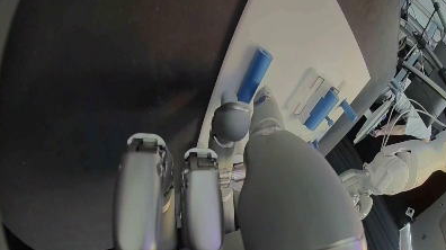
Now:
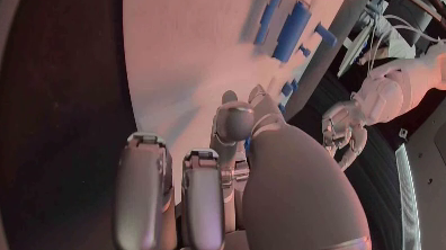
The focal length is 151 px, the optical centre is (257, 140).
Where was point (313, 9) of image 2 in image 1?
[341, 91]
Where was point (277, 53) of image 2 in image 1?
[308, 123]
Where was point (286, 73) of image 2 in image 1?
[310, 135]
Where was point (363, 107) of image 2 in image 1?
[372, 178]
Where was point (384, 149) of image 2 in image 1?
[389, 225]
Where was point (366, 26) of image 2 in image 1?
[387, 100]
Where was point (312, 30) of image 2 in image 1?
[337, 106]
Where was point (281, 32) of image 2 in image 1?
[313, 107]
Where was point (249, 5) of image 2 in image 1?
[297, 85]
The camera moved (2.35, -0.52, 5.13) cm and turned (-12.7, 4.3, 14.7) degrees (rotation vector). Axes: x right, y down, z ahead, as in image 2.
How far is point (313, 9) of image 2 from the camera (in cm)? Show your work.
In image 1: (341, 91)
Lens distortion: too large to triangulate
Depth by eye ≈ 19.5 cm
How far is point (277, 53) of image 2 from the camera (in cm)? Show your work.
In image 1: (308, 123)
Lens distortion: too large to triangulate
Depth by eye ≈ 16.8 cm
